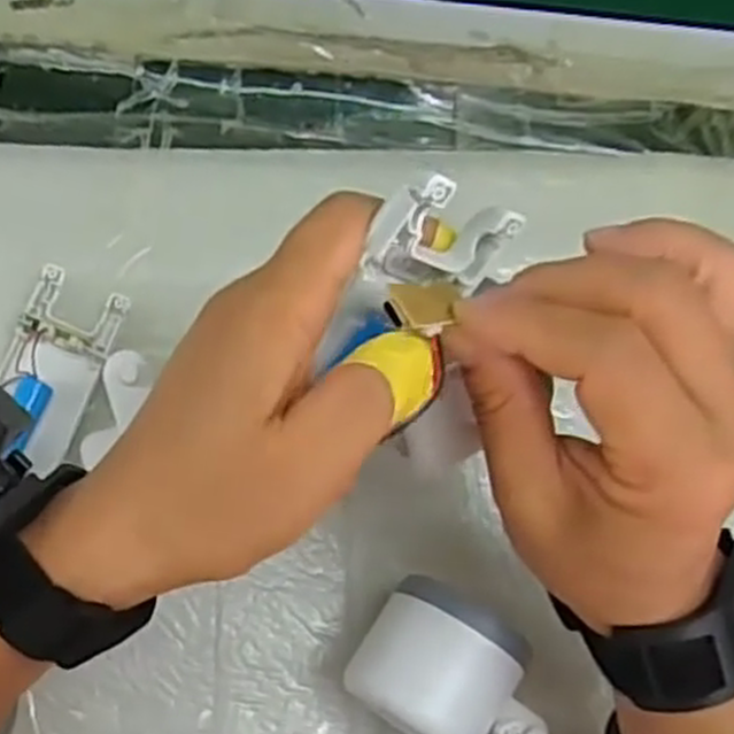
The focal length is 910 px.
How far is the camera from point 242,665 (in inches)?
14.36

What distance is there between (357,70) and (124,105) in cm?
10.7

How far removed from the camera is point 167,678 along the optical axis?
357 millimetres

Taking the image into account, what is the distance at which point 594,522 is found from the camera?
258mm

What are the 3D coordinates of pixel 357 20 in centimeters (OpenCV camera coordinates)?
(-0.8, -15.4, 45.1)

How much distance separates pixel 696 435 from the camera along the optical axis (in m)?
0.243

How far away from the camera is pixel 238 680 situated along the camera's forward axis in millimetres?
363

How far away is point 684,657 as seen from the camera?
289 mm

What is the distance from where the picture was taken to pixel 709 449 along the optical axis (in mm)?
244

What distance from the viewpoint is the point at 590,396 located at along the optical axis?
243mm

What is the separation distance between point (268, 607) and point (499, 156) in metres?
0.229

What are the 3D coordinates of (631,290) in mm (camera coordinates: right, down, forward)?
(65, -17, 253)

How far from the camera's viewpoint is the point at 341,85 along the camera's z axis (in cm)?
43.9

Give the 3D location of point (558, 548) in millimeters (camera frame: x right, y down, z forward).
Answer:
(54, 54, 271)
